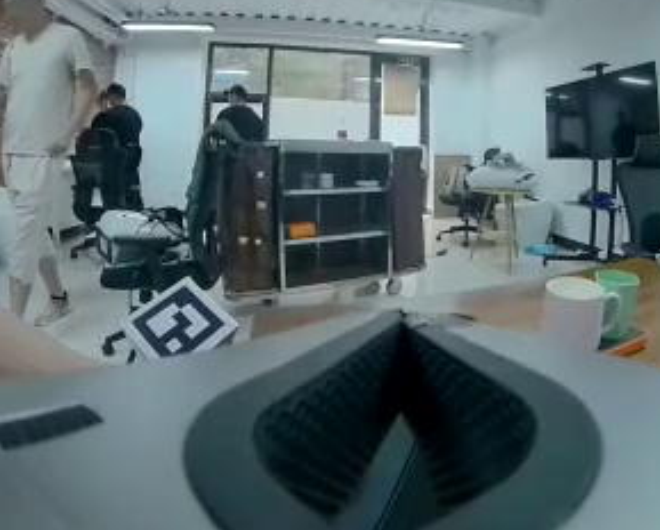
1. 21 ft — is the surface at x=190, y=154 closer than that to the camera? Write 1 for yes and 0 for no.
1
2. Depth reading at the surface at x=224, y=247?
6.5 ft
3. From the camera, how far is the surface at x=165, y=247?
5.3 ft
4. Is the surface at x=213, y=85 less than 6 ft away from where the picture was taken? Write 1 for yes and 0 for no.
0
